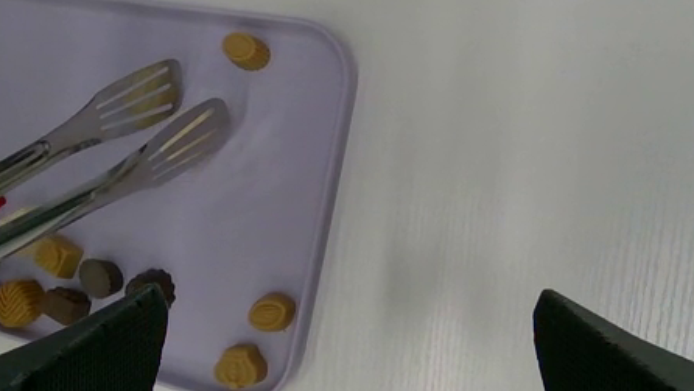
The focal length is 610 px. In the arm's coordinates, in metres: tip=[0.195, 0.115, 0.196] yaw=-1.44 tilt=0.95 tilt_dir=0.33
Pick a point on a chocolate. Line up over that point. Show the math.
Chocolate: at (101, 279)
Spot straight below the gripper: (447, 279)
Error right in the picture ~ -0.200 m
Error up in the picture ~ -0.002 m
Picture right, in the arm's axes = (cos(yaw), sin(yaw)) = (cos(-1.44), sin(-1.44)) = (0.130, -0.991)
Picture up, in the arm's axes = (-sin(yaw), cos(yaw)) = (0.991, 0.130)
Move = error right * picture right + error up * picture up = -0.200 * (0.130, -0.991) + (-0.002) * (0.991, 0.130) = (-0.028, 0.198) m
New position = tip + move = (0.195, 0.115) + (-0.028, 0.198) = (0.167, 0.313) m
Distance to move = sqrt((-0.028)**2 + 0.198**2) = 0.200 m
Lined up before moving (within 0.02 m)? 0.200 >= 0.02, so no
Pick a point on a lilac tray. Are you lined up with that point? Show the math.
Lilac tray: at (11, 58)
Spot straight below the gripper: (447, 279)
Error right in the picture ~ -0.283 m
Error up in the picture ~ 0.141 m
Picture right, in the arm's axes = (cos(yaw), sin(yaw)) = (cos(-1.44), sin(-1.44)) = (0.130, -0.991)
Picture up, in the arm's axes = (-sin(yaw), cos(yaw)) = (0.991, 0.130)
Move = error right * picture right + error up * picture up = -0.283 * (0.130, -0.991) + 0.141 * (0.991, 0.130) = (0.103, 0.299) m
New position = tip + move = (0.195, 0.115) + (0.103, 0.299) = (0.298, 0.414) m
Distance to move = sqrt(0.103**2 + 0.299**2) = 0.316 m
Lined up (within 0.02 m)? 0.316 >= 0.02, so no
